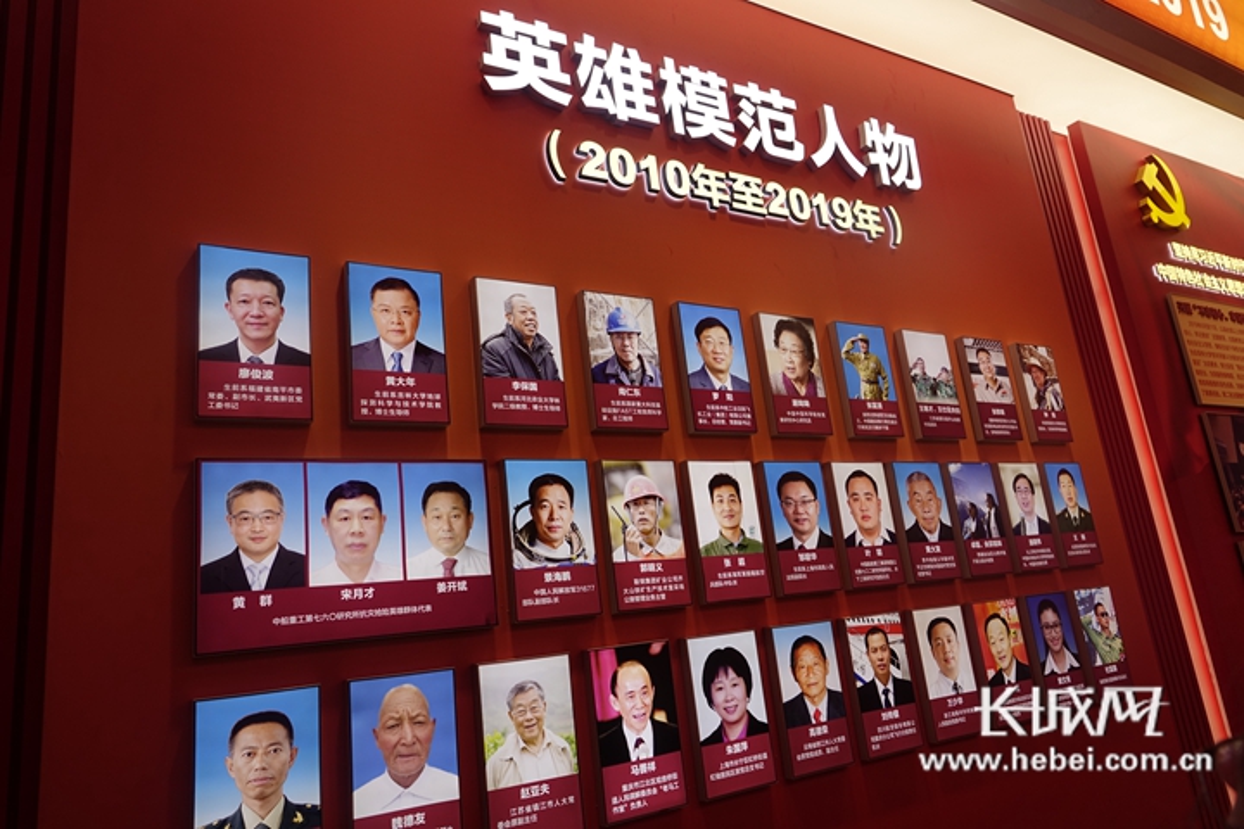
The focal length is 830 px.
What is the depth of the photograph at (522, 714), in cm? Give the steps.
Edge pixels: (523, 660), (532, 782)
Real size ≈ 42.1 cm
Size in pixels = √((532 − 523)² + (782 − 660)²) = 122 px
Distance = focal length × real size / size in pixels = 830 × 42.1 / 122 = 286.4 cm
